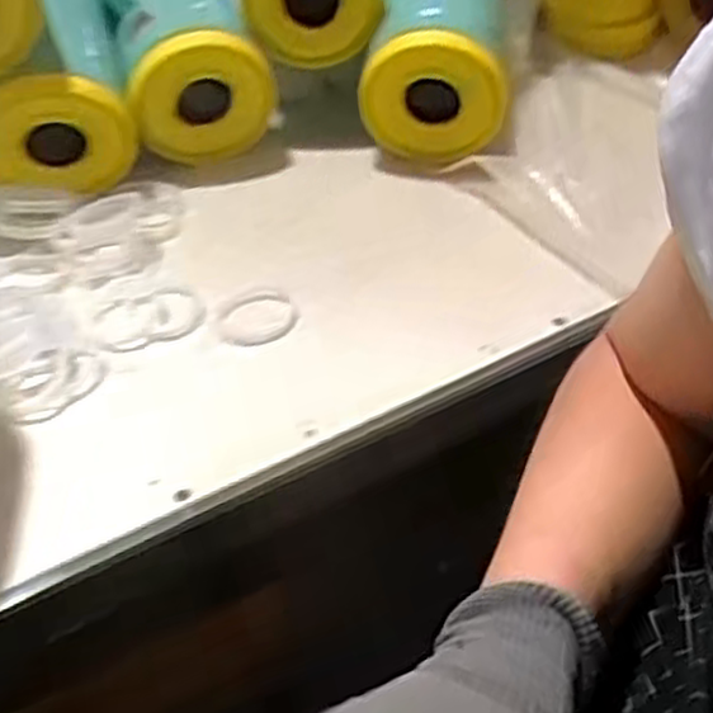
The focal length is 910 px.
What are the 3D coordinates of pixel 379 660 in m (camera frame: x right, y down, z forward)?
(0.025, 0.324, 0.964)

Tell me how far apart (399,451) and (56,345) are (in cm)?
28.1

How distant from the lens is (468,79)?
3.021 ft

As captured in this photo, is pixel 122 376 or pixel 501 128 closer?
pixel 122 376

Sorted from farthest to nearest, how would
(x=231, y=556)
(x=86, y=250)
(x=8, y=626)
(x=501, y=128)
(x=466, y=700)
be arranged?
(x=501, y=128), (x=86, y=250), (x=231, y=556), (x=8, y=626), (x=466, y=700)

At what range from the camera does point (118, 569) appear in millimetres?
594

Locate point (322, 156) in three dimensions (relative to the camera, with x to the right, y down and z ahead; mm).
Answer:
(-37, -218, 997)

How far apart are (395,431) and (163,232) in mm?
346

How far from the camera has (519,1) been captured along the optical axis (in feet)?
3.677

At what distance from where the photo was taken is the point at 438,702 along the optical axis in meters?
0.301

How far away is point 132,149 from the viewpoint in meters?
0.987

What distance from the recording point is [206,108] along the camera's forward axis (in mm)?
1002

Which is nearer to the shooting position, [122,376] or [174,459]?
[122,376]

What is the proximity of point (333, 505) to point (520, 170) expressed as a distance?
0.432 meters

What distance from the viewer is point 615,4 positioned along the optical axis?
115.2 cm

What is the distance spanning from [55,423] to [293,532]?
19.5 centimetres

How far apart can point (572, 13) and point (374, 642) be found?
31.36 inches

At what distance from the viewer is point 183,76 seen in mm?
962

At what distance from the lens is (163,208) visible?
90.6 centimetres

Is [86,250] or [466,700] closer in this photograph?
[466,700]

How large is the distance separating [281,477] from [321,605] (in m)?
0.318

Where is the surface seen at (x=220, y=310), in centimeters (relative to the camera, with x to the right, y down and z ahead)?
(-11.5, -3.9, 77.5)

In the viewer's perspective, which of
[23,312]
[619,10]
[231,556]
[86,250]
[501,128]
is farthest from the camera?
[619,10]
